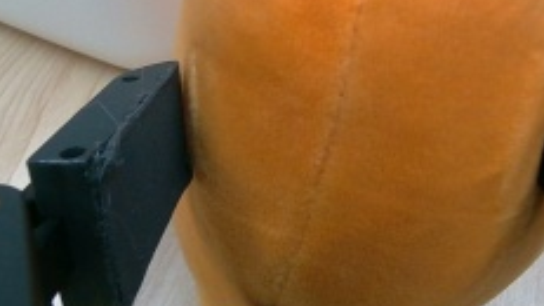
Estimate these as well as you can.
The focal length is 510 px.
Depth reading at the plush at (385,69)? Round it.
around 8 cm
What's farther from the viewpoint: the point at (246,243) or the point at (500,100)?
the point at (246,243)
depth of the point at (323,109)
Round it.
around 8 cm
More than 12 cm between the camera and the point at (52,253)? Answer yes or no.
no
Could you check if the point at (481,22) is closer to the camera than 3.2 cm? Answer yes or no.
no
